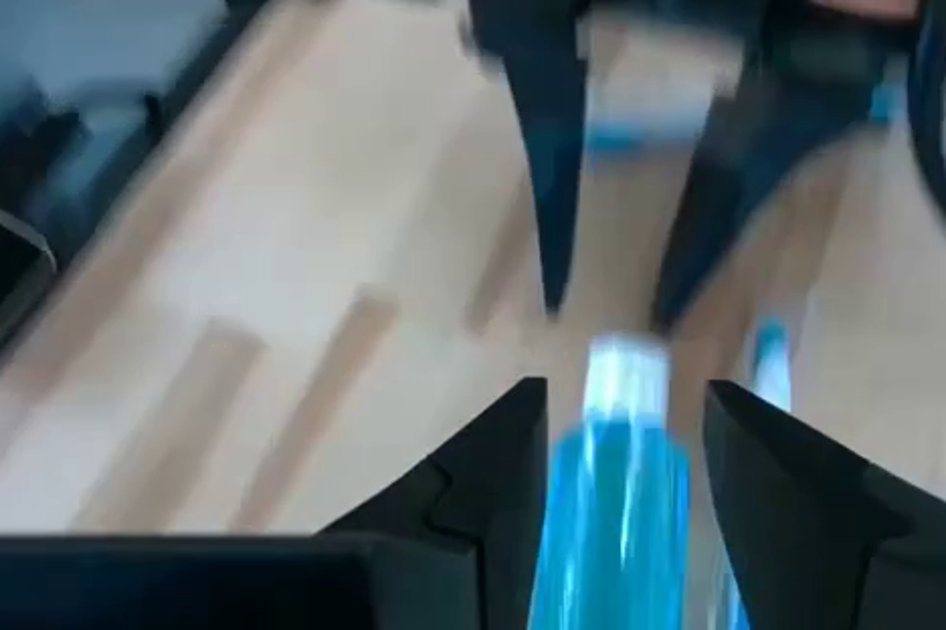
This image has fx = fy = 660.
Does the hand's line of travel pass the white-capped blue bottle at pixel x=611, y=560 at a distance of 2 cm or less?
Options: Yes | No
No
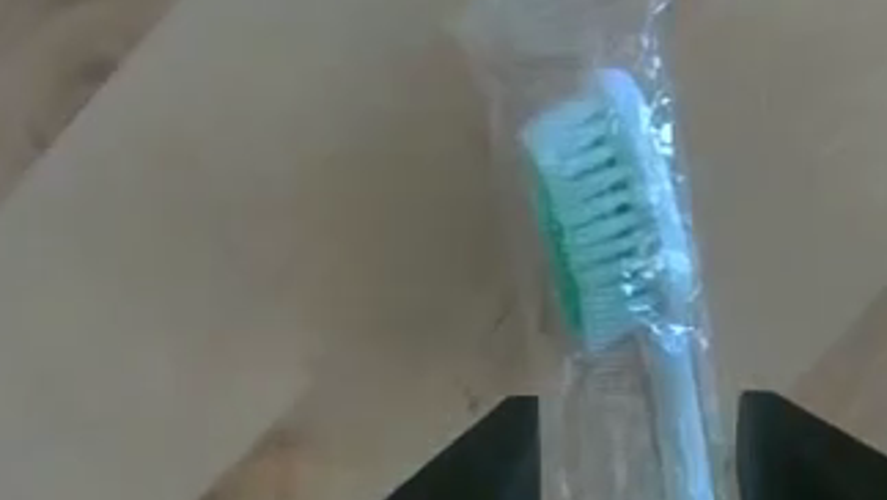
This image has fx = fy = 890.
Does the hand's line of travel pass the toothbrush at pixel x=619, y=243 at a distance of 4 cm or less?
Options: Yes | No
Yes
